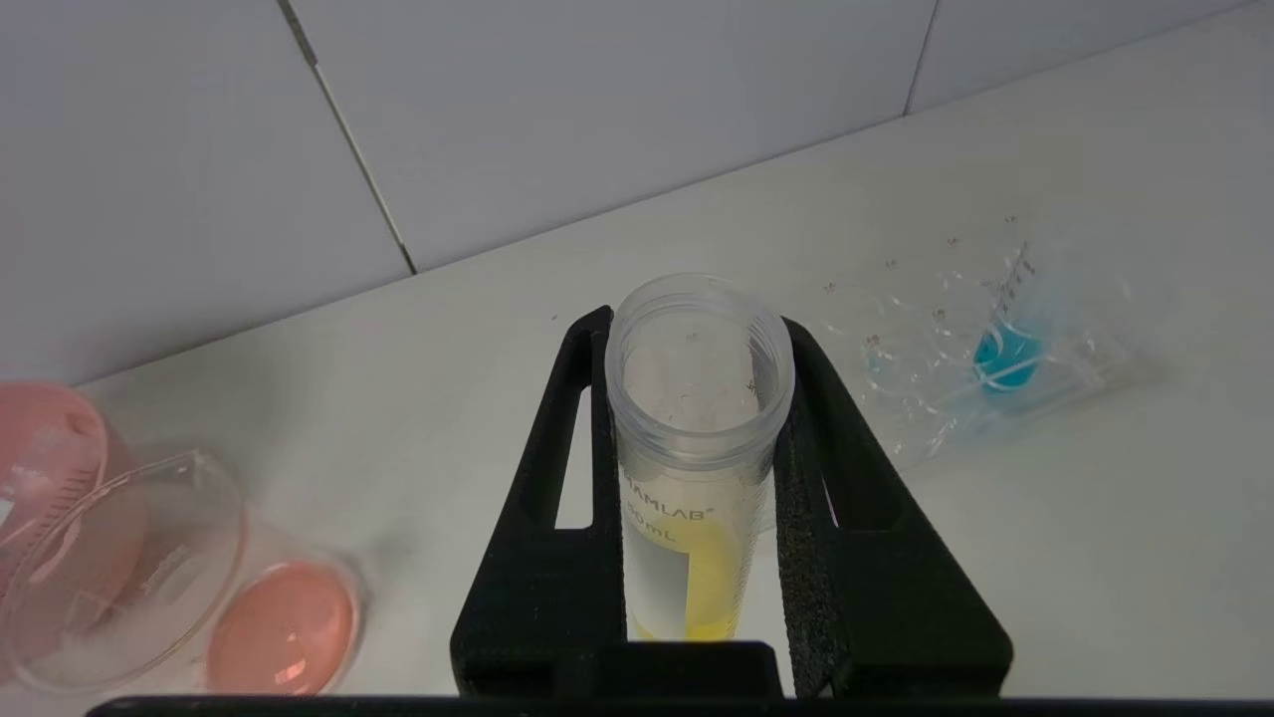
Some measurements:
Input: Judging by the image, how wide do you think the blue liquid is? (in millimetres) Return JSON.
Output: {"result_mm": 31}
Input: camera to the blue liquid distance pls
(in millimetres) Return JSON.
Output: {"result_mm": 308}
